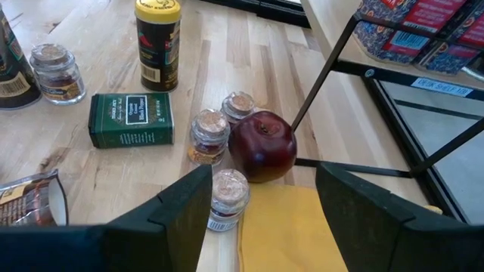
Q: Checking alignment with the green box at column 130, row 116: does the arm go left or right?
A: Left!
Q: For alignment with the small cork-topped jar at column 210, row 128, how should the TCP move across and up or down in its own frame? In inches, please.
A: Go 1.6in to the left and 0.8in down.
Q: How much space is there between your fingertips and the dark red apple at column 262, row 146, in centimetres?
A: I'd put it at 11.5cm.
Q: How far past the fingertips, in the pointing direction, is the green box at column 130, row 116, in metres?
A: Still 0.148m.
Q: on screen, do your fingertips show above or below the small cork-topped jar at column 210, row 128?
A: In the image, the fingertips are below the small cork-topped jar at column 210, row 128.
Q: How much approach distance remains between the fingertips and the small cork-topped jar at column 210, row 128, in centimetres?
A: Around 12.7cm forward.
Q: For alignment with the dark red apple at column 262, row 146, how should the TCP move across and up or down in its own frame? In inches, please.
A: It's 0.3in to the right and 1.3in down in the gripper's frame.
